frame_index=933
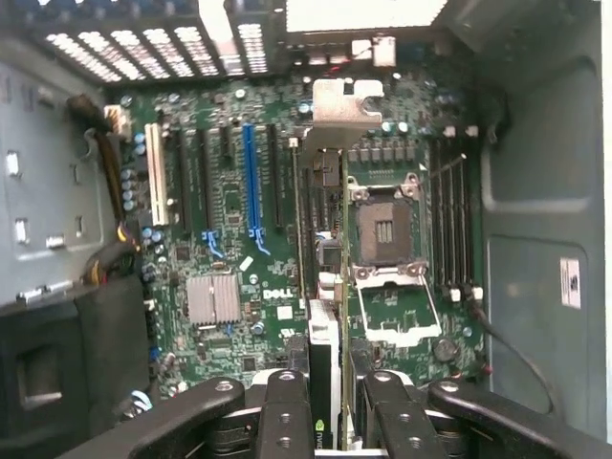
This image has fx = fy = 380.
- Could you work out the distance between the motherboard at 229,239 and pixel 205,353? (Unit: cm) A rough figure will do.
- The motherboard at 229,239 and pixel 205,353 sit about 11 cm from each other.
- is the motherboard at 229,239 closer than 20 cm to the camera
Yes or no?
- no
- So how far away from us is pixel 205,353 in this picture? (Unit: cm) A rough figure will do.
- From the viewpoint of this photo, pixel 205,353 is 34 cm away.
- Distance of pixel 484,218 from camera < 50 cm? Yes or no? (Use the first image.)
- yes
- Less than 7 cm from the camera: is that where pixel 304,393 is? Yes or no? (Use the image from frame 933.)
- no
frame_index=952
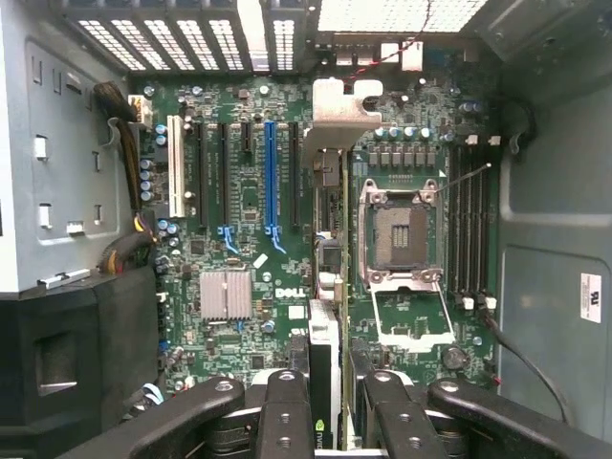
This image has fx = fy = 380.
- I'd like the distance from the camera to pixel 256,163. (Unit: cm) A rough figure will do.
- The depth of pixel 256,163 is 33 cm.
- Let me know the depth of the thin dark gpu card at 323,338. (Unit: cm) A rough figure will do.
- From the lens, the thin dark gpu card at 323,338 is about 13 cm away.
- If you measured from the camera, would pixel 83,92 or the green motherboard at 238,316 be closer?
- Of the two, pixel 83,92 and the green motherboard at 238,316, the one nearest the camera is pixel 83,92.
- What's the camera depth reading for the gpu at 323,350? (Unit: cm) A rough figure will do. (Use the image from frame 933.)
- The gpu at 323,350 appears at a camera distance of 13 cm.
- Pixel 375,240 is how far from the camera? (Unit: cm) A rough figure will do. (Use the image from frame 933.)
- Relative to the camera, pixel 375,240 sits at a depth of 34 cm.
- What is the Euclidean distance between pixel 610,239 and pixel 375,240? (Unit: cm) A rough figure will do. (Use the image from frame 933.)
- A straight line from pixel 610,239 to pixel 375,240 would be 17 cm long.
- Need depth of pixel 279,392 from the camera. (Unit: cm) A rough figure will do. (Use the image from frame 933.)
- Pixel 279,392 lies at roughly 10 cm from the camera.
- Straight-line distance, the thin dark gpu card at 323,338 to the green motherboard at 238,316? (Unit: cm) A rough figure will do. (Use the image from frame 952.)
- The segment joining the thin dark gpu card at 323,338 and the green motherboard at 238,316 has a length of 21 cm.
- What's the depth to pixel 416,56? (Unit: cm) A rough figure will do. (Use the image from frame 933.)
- Pixel 416,56 is at a depth of 33 cm.
